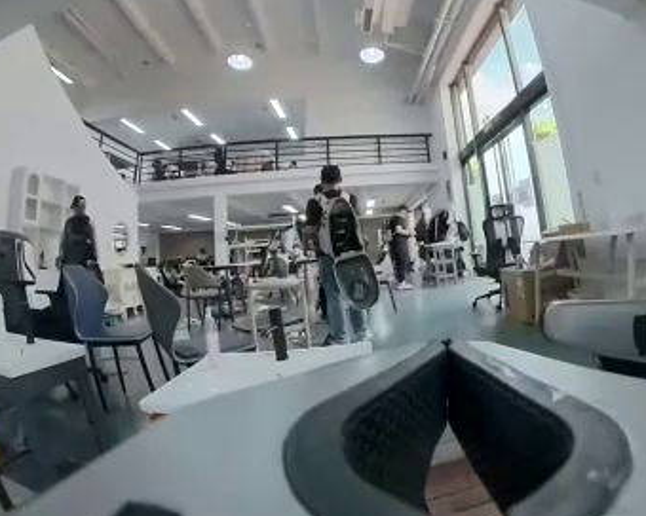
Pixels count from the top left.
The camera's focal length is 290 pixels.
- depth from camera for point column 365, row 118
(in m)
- I'd say 6.418 m.
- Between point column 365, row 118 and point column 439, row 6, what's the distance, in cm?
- Straight line: 310.4 cm.
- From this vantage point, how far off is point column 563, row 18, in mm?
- Its depth is about 1411 mm.
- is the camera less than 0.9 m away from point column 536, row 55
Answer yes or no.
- No
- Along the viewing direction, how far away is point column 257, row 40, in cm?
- The depth is 605.8 cm.
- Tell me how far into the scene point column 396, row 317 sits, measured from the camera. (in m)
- 3.225 m or so.
